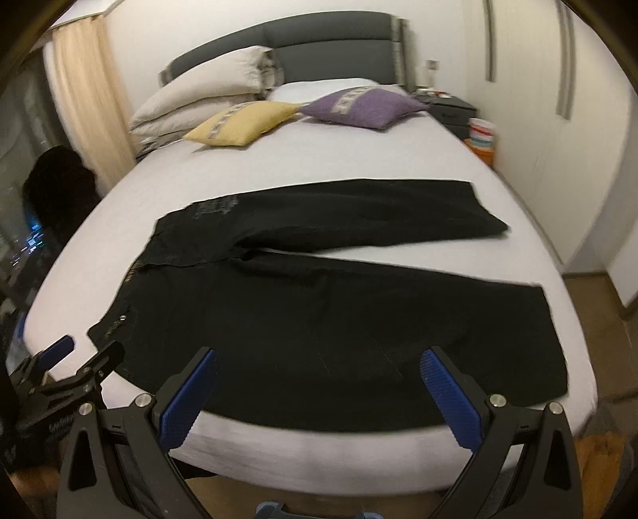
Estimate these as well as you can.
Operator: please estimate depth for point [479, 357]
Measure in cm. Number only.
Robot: 23.3
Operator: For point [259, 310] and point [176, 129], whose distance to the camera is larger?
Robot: point [176, 129]
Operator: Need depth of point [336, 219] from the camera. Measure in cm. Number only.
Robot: 41.0
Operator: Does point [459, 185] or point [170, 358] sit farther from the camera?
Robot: point [459, 185]
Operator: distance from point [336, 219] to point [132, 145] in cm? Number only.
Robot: 258.4
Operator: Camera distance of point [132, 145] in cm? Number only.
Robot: 171.5
